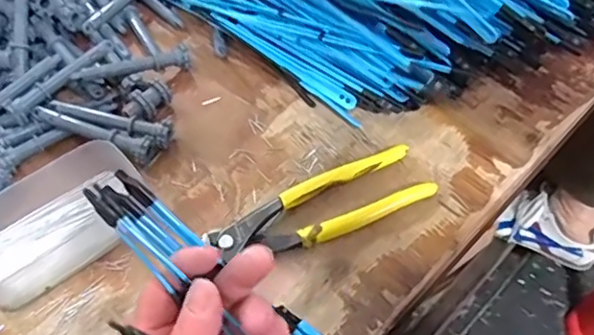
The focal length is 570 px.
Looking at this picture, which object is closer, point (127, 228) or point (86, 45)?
point (127, 228)

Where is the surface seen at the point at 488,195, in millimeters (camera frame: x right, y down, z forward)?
(139, 20, 415)

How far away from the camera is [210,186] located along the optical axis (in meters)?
0.419

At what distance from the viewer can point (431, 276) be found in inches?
15.09

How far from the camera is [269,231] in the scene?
1.292ft

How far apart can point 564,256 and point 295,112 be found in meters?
0.774

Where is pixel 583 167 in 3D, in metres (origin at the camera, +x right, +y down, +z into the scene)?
(0.447, 0.000, 0.893)

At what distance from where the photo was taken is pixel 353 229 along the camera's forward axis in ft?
1.308

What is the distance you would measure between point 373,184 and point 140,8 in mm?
281

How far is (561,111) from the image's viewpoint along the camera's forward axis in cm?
46.2

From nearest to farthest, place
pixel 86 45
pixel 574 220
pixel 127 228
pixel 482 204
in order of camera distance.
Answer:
pixel 127 228 < pixel 482 204 < pixel 86 45 < pixel 574 220

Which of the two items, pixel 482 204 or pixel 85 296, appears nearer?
pixel 85 296

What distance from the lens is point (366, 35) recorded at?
0.435m

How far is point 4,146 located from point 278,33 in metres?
0.225

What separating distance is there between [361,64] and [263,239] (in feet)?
0.519

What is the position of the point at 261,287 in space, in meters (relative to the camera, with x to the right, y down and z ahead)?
(-0.023, 0.078, 0.370)

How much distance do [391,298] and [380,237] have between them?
45mm

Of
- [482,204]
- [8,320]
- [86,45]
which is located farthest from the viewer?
[86,45]

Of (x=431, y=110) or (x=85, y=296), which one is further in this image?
(x=431, y=110)

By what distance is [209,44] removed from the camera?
513 millimetres

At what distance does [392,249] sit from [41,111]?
280 mm

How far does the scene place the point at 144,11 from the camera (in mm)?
535

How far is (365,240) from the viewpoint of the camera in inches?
15.61
